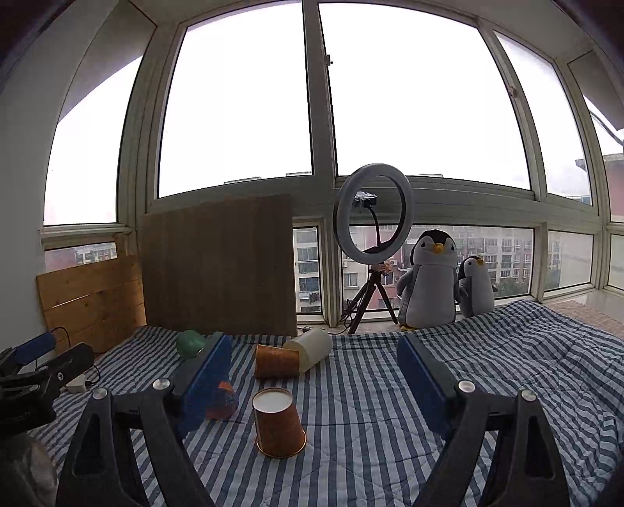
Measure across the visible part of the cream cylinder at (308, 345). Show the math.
Physical span: about 6.8 cm
Edge pixels: (301, 334), (319, 361)
Span in pixels = sqrt((319 - 301)^2 + (361 - 334)^2) = 32 px
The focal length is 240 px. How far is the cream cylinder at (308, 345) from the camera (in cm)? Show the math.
Distance from the camera = focal length * physical span / span in pixels = 240 * 6.8 / 32 = 51.0 cm
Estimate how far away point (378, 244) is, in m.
0.613
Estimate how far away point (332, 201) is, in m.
0.678
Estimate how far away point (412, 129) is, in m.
0.672
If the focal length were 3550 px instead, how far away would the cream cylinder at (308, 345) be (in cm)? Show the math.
Distance from the camera = focal length * physical span / span in pixels = 3550 * 6.8 / 32 = 754.4 cm
